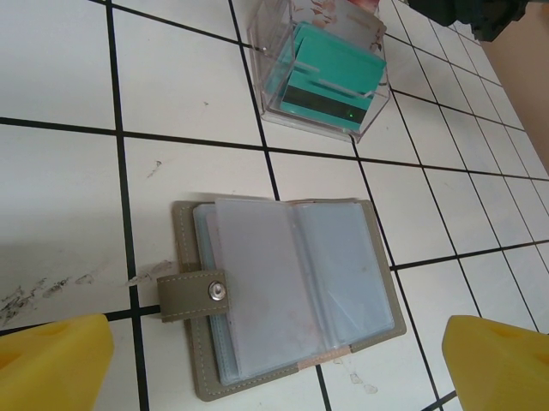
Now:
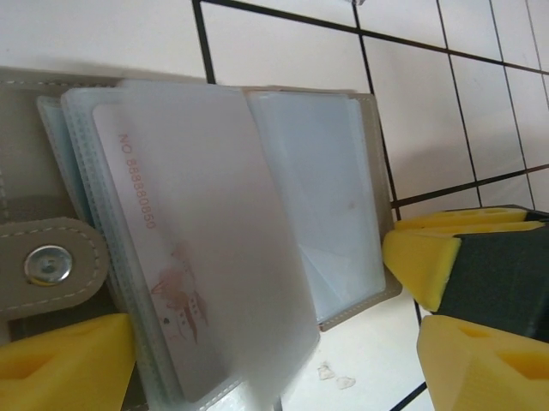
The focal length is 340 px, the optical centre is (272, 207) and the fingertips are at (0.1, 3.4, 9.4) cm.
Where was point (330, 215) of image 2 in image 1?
[350, 275]
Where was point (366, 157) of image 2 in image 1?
[370, 239]
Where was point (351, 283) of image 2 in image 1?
[367, 321]
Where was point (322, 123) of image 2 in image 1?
[340, 218]
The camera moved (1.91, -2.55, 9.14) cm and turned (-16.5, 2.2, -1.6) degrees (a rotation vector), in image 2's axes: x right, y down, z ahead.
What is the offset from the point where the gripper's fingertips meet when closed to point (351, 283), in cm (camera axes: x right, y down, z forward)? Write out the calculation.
Match in image 1: (367, 321)
Lens distortion: small
With the camera's turn undone = (367, 321) rotated by (16.5, -2.2, 1.6) degrees = (347, 221)
Disparity in y = 221 - 283 = -62 px
Pixels from centre = 221 - 207 = 14 px
Depth = (focal length * move down - pixels from centre * move ahead) / disparity = (340 * (-2.55) - 14 * 9.14) / (-62) = (-867 - 127.96) / (-62) = -994.96 / (-62) = 16.0 cm
Right of the camera = (x - centre x) * depth / focal length = (351 - 272) * 16.0 / 340 = 3.7 cm
Down from the camera = (y - centre y) * depth / focal length = (283 - 207) * 16.0 / 340 = 3.6 cm
Offset = (right, down, depth) - fingertips = (3.7, 3.6, 16.0) - (0.1, 3.4, 9.4) = (3.6, 0.2, 6.6) cm
Would closing now pinch that exact spot? no
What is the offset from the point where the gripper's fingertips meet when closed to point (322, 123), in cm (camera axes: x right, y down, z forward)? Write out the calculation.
Match in image 1: (340, 218)
Lens distortion: small
With the camera's turn undone = (340, 218) rotated by (16.5, -2.2, 1.6) degrees = (329, 120)
Disparity in x = 329 - 322 = 7 px, too small to triangulate
Depth by eye ≈ 15.1 cm
Right of the camera = (x - centre x) * depth / focal length = (322 - 272) * 15.1 / 340 = 2.2 cm
Down from the camera = (y - centre y) * depth / focal length = (123 - 207) * 15.1 / 340 = -3.7 cm
Offset = (right, down, depth) - fingertips = (2.2, -3.7, 15.1) - (0.1, 3.4, 9.4) = (2.1, -7.1, 5.7) cm
Would closing now pinch that exact spot? no
